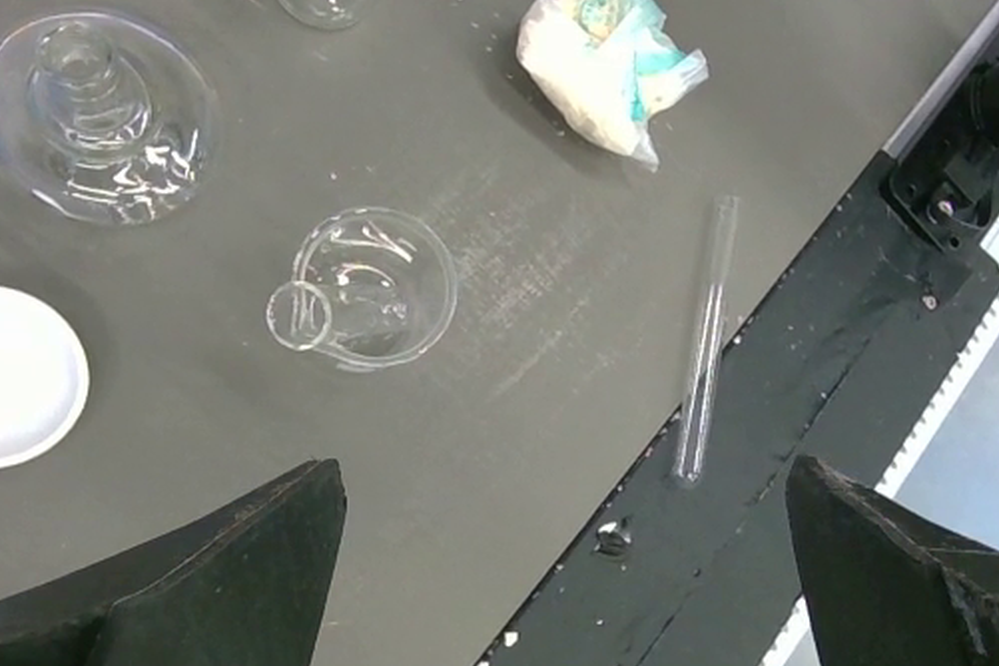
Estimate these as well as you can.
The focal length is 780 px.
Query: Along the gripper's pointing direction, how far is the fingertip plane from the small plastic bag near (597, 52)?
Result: 25.5 centimeters
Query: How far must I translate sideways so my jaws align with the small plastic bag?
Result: 1.5 centimeters right
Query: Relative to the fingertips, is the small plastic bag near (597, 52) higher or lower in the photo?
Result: higher
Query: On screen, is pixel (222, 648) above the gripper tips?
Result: no
